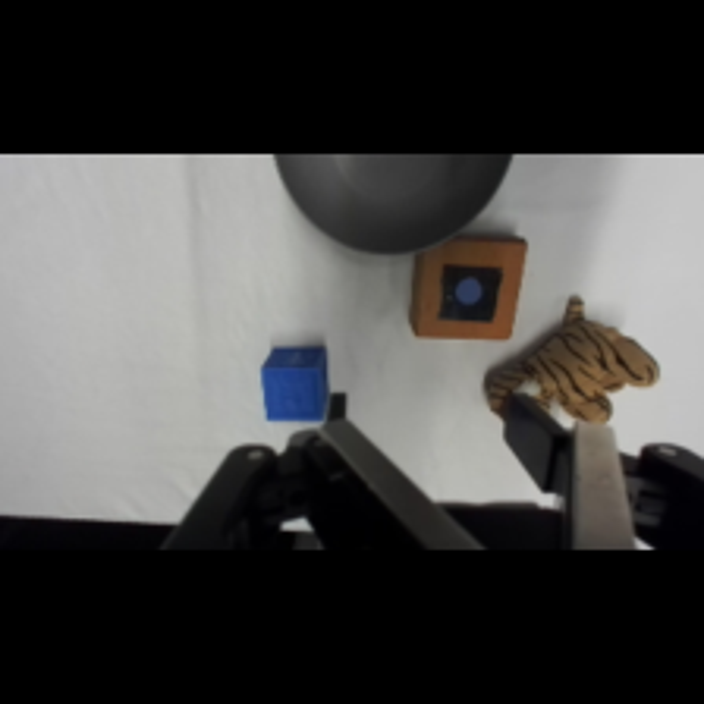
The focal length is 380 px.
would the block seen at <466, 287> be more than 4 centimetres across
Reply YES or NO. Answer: YES.
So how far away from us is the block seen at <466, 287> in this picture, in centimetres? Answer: Around 33.7 centimetres.
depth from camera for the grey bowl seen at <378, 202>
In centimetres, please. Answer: Around 34.4 centimetres.
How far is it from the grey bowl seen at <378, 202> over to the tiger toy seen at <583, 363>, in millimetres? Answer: Around 232 millimetres.
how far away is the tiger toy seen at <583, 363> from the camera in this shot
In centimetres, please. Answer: Around 33.8 centimetres.
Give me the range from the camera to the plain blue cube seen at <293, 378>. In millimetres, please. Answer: Around 361 millimetres.
